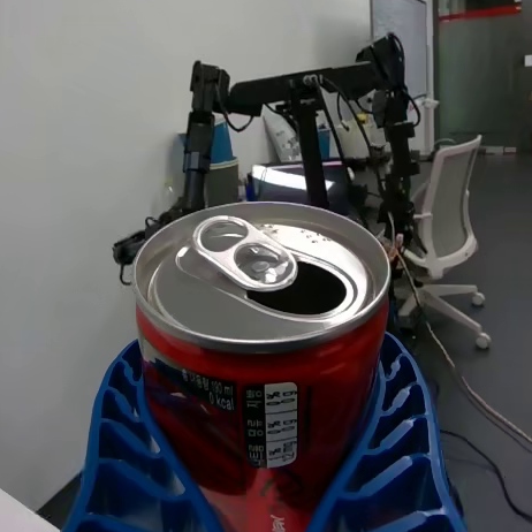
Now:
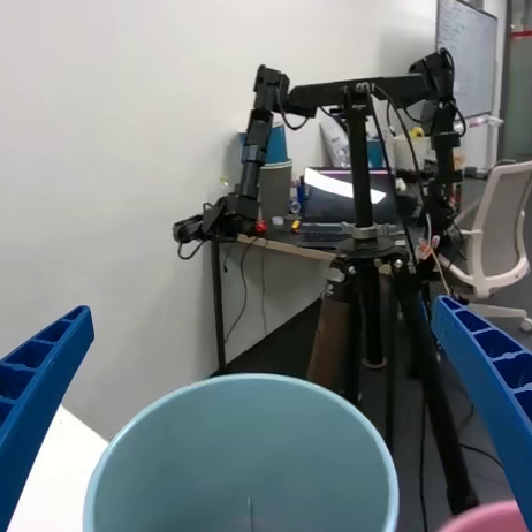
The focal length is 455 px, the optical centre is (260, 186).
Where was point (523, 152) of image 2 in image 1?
[457, 130]
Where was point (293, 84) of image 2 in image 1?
[233, 81]
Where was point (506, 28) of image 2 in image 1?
[433, 12]
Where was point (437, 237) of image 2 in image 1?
[400, 236]
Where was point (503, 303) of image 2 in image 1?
[455, 281]
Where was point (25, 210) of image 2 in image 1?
out of view
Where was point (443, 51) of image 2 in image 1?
[392, 37]
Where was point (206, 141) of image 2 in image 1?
[146, 144]
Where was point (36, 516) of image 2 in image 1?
out of view
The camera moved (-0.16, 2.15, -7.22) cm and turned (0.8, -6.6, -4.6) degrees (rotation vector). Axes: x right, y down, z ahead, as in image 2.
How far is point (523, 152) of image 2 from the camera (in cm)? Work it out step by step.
Match in image 1: (457, 130)
Lens distortion: small
With the camera's turn undone = (457, 130) rotated by (-0.8, 6.6, 4.6) degrees = (526, 152)
Parallax in x = 526 - 523 = 3 px, too small to triangulate
Estimated depth ≈ 607.5 cm
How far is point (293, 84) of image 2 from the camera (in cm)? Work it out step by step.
Match in image 1: (233, 81)
Lens distortion: small
With the camera's turn undone = (233, 81) rotated by (-0.8, 6.6, 4.6) degrees = (294, 88)
Parallax in y = 88 - 84 = 4 px, too small to triangulate
Estimated depth ≈ 218.5 cm
